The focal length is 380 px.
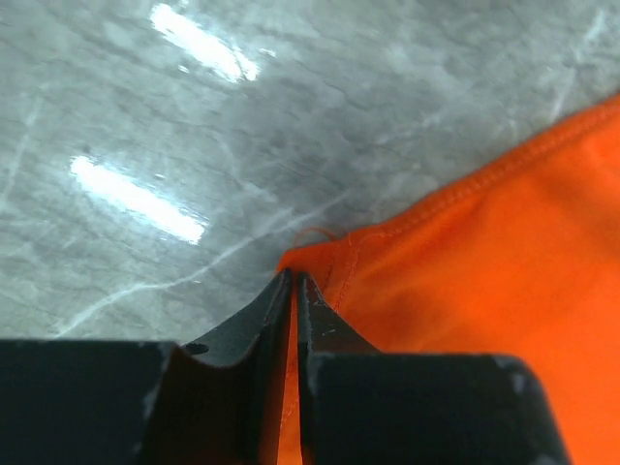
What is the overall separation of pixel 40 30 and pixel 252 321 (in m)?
0.11

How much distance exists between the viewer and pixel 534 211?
149 millimetres

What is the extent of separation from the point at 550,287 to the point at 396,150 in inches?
3.55

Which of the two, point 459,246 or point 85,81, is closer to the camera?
point 85,81

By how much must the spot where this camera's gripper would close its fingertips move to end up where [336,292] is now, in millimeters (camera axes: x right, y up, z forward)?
(17, -5, 4)

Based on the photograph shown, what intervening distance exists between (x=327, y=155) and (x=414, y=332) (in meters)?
0.09

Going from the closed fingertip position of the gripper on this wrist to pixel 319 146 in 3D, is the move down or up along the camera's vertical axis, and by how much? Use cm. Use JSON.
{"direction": "up", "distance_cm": 5.0}

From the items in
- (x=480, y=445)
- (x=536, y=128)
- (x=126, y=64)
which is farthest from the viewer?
(x=536, y=128)

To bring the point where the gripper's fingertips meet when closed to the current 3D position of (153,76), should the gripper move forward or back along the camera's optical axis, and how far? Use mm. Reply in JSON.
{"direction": "back", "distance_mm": 23}

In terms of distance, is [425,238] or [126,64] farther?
[425,238]

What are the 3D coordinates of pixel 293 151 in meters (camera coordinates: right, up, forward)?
(-0.006, 0.030, 0.138)

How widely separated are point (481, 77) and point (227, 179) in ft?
0.33

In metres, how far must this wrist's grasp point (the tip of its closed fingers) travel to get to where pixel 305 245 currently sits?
0.01

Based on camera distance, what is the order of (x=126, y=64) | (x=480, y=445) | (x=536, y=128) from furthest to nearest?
(x=536, y=128) → (x=126, y=64) → (x=480, y=445)

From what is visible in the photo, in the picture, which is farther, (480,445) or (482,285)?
(482,285)

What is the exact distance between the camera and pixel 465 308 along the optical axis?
0.16 meters

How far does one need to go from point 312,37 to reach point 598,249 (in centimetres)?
14.1

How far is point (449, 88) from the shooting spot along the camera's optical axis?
0.448 feet

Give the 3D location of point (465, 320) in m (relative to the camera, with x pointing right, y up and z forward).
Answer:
(0.068, -0.037, 0.163)

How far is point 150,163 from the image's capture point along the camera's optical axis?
0.441 feet

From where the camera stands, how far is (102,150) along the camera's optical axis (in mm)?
131

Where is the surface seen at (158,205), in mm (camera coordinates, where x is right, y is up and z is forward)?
(-55, 11, 139)

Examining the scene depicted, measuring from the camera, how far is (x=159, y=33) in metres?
0.12

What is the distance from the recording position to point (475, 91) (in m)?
0.14

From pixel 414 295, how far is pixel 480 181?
5.3 cm

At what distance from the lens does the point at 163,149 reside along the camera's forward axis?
5.25 inches

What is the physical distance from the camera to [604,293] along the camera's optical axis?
162 millimetres
